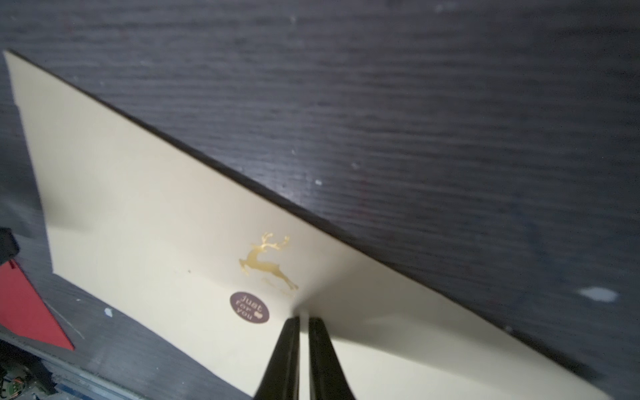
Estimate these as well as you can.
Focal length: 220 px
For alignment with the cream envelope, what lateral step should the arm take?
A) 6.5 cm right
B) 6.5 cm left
B) 6.5 cm left
